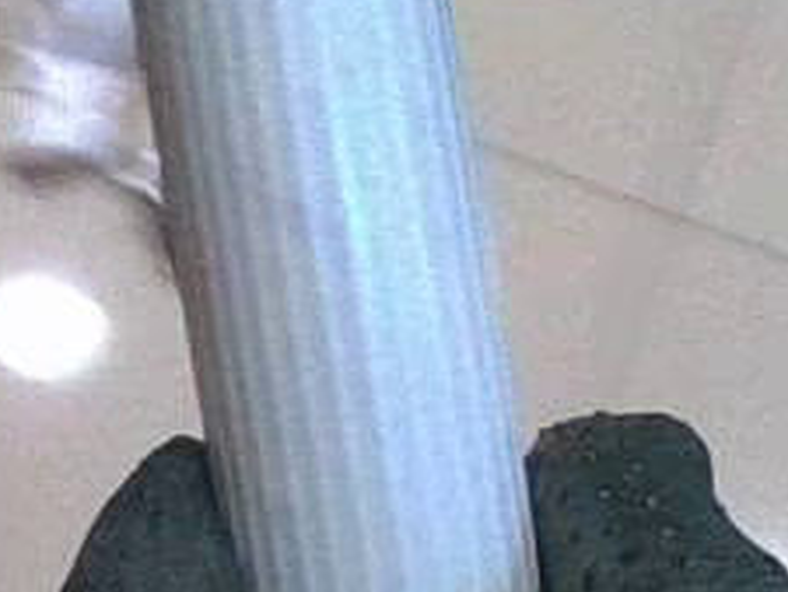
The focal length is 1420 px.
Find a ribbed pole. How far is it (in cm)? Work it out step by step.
Position in the image: (334, 250)
Edges: (206, 414), (507, 365)
Apparent size = √((507 − 206)² + (414 − 365)²) = 305 px
Physical size ≈ 2.0 cm
Distance from the camera = focal length × physical size / apparent size = 1420 × 2.0 / 305 = 9.3 cm
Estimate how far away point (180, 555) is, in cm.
8.7
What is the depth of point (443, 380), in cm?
8.8
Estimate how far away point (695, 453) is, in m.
0.093
